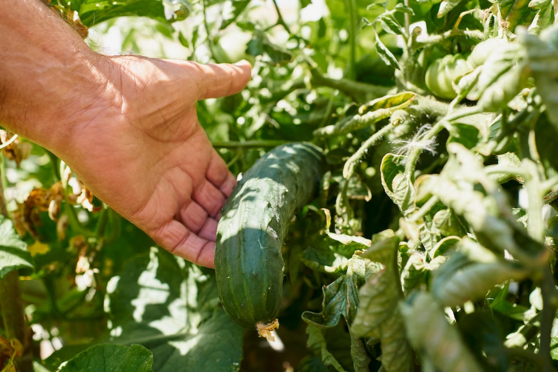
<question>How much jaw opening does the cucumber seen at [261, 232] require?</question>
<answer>4.6 cm</answer>
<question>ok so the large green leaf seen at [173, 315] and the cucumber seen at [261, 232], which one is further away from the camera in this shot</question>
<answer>The large green leaf</answer>
